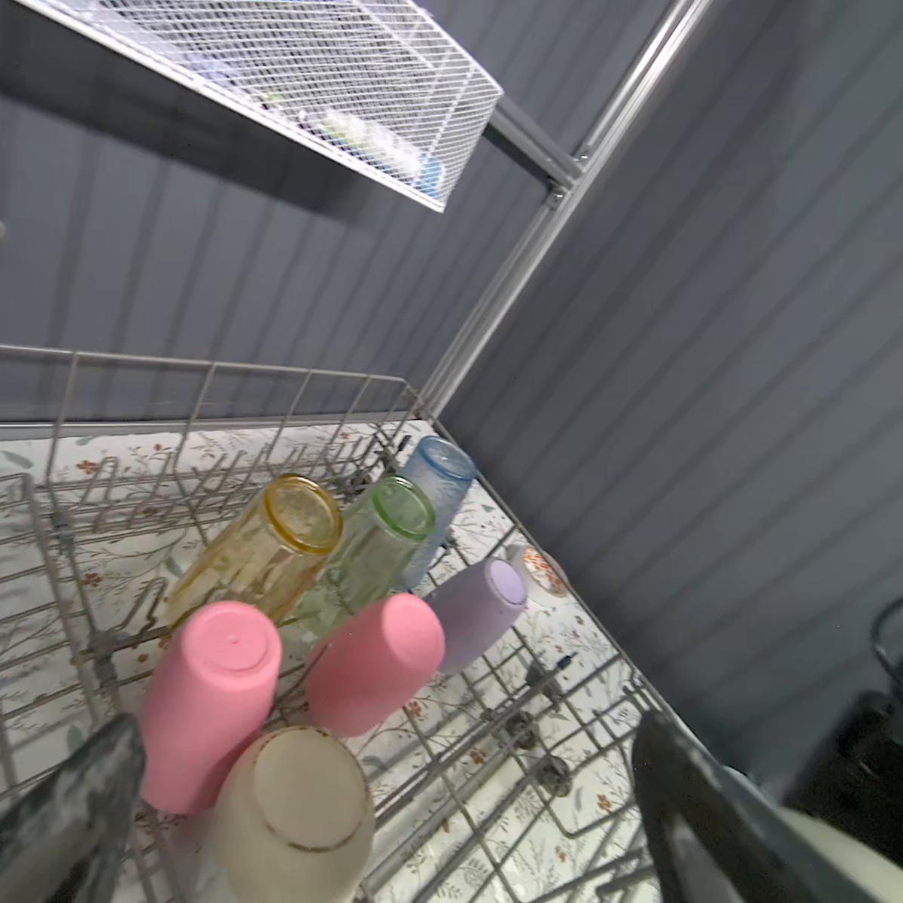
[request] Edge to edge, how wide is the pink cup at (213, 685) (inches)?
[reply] About 2.6 in across.
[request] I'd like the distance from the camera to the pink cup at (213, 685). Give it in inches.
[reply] 10.7 in or so.
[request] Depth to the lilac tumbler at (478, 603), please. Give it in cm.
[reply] It's about 46.2 cm away.
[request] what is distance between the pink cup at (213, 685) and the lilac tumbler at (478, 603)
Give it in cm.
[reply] Looks like 26.0 cm.
